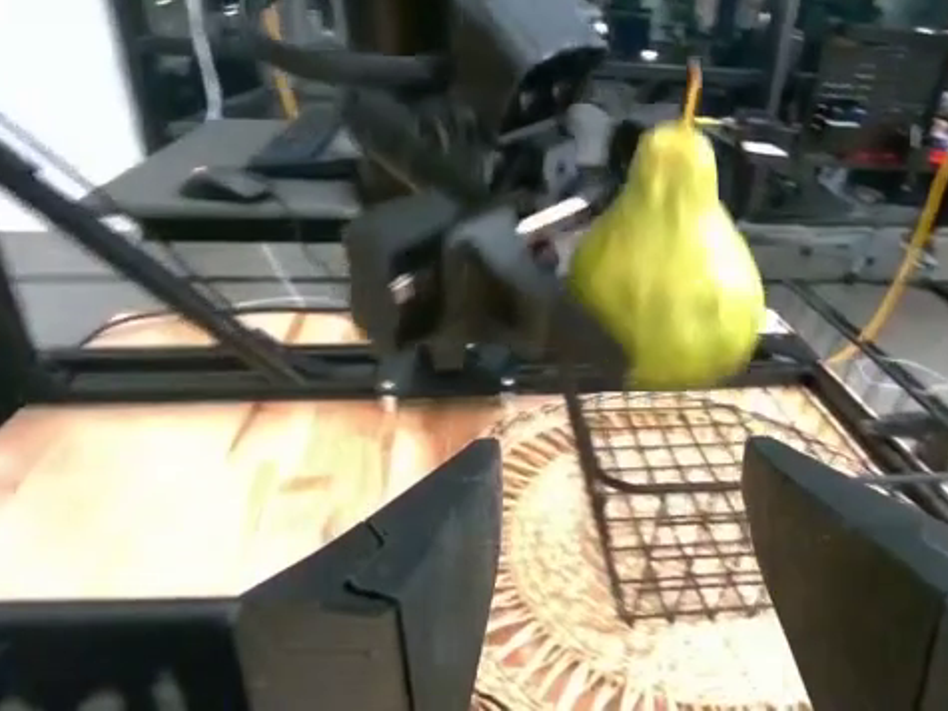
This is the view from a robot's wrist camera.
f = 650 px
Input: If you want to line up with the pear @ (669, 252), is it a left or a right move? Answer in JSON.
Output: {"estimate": "right"}
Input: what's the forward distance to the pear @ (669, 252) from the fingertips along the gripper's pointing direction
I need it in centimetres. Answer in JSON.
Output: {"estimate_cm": 8.6}
